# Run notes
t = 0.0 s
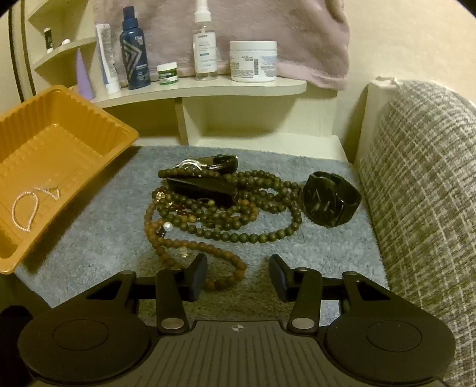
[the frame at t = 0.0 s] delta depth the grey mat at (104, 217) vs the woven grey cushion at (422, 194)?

0.087 m

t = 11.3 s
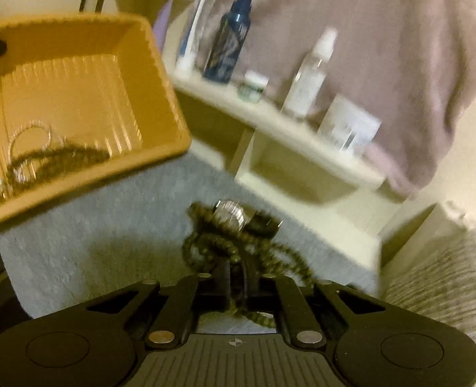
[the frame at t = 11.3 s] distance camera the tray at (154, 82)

0.302 m

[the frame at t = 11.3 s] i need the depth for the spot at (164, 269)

0.198 m

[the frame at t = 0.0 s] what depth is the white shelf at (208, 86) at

0.257 m

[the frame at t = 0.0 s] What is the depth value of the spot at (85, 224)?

0.215 m

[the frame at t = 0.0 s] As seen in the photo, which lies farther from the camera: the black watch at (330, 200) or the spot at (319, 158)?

the spot at (319, 158)

